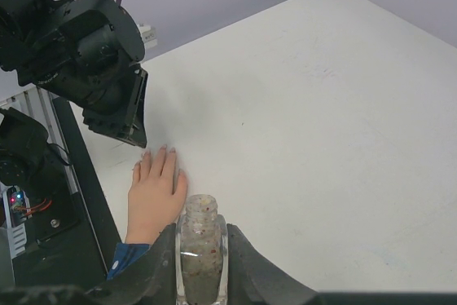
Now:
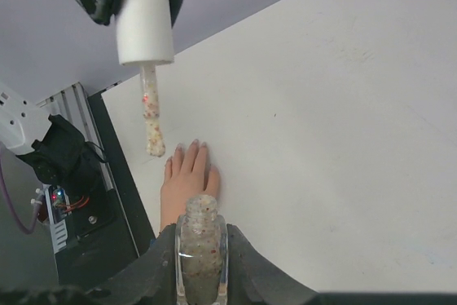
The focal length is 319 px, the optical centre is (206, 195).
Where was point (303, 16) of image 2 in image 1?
[269, 33]
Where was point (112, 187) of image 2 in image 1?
[77, 190]
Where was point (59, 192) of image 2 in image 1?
[18, 195]
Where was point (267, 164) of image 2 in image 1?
[235, 170]
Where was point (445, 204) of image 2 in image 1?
[397, 210]
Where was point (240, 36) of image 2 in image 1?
[210, 47]
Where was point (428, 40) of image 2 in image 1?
[380, 62]
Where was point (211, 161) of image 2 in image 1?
[180, 166]
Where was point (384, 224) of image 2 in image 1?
[345, 228]
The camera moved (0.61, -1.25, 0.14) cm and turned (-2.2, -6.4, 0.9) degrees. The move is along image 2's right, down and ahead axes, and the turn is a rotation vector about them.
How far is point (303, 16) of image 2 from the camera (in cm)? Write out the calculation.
Same point in image 1: (269, 33)
Lens distortion: small
With the camera's turn undone = (269, 33) rotated by (2.2, 6.4, -0.9) degrees = (306, 11)
Shift in y = 11 − 16 = -5 px, too small to triangulate
Depth ≈ 67.4 cm
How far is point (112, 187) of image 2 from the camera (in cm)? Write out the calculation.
Same point in image 1: (77, 190)
Lens distortion: small
With the camera's turn undone = (77, 190) rotated by (2.2, 6.4, -0.9) degrees = (117, 180)
Shift in y = 180 − 187 = -7 px, too small to triangulate
Depth ≈ 56.4 cm
